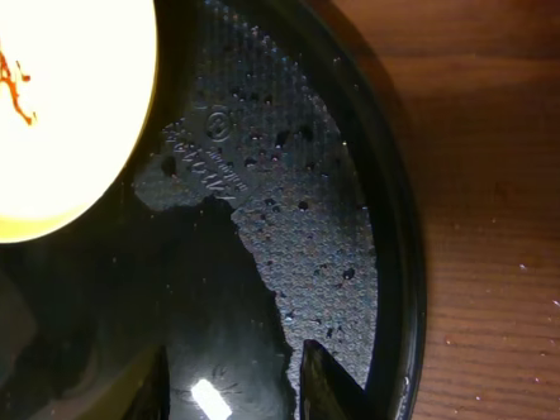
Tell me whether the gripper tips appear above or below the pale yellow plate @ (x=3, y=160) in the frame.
below

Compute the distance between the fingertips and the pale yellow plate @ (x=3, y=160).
0.193 m

